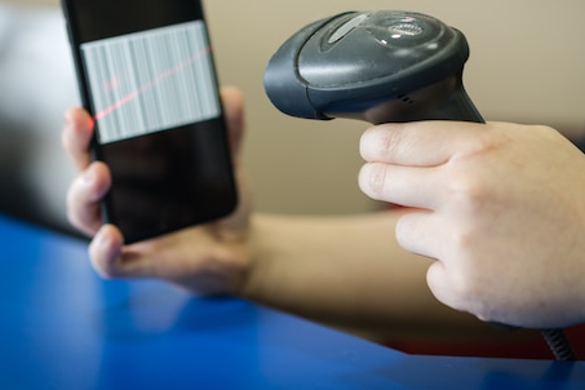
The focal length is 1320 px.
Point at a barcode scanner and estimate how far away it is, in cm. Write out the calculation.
Position in the image: (377, 78)
Edge pixels: (305, 26), (574, 357)
Span in the image = √((574 - 305)² + (357 - 26)²) = 427 px
Physical span ≈ 18.5 cm
Distance from the camera = focal length × physical span / span in the image = 1320 × 18.5 / 427 = 57.2 cm
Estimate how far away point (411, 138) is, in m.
0.586
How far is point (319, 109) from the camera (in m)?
0.583
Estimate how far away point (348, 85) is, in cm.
57.0
